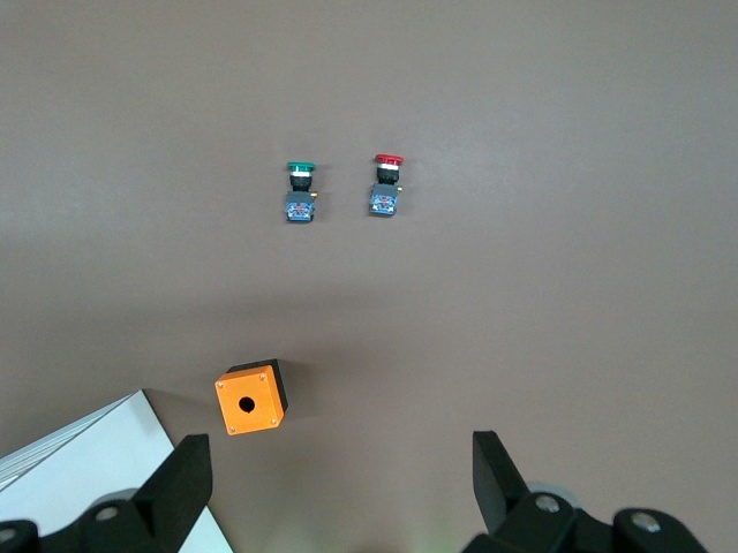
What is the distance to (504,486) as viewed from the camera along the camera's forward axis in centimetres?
11.6

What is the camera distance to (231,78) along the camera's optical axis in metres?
0.599

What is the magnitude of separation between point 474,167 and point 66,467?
1.979 feet

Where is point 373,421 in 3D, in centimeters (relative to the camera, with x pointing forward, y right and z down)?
(66.3, 0.2, 21.2)

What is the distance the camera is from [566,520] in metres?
0.099

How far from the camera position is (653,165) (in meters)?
0.601

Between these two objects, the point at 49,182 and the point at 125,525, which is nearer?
the point at 125,525

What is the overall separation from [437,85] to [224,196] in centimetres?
32.8

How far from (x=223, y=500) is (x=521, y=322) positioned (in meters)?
0.529

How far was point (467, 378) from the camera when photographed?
2.132 ft

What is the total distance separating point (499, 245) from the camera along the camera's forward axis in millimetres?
622

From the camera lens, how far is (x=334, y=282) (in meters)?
0.635

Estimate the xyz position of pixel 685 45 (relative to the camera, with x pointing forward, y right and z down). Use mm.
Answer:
(579, 410, -305)

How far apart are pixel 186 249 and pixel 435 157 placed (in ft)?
1.222

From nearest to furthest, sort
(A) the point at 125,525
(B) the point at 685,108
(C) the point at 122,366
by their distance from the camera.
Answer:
(A) the point at 125,525 < (B) the point at 685,108 < (C) the point at 122,366

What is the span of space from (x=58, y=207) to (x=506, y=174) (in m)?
0.631

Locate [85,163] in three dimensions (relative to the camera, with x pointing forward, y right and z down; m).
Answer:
(0.618, -0.400, -0.161)

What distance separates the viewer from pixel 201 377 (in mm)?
659

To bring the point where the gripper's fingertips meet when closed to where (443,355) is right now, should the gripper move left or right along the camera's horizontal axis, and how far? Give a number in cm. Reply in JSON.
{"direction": "right", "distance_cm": 11.4}

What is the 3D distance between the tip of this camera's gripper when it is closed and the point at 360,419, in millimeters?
521

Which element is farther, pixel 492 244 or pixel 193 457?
pixel 492 244

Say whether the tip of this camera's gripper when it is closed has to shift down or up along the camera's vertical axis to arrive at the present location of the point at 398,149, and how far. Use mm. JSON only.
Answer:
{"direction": "up", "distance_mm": 236}

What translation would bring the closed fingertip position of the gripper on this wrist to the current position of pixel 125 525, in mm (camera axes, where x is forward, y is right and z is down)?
(-65, -45, -4)

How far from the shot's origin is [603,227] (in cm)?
61.5

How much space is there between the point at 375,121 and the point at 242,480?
1.862ft

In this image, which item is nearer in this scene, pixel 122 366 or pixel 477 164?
pixel 477 164

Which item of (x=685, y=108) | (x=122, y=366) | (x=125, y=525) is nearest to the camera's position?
(x=125, y=525)
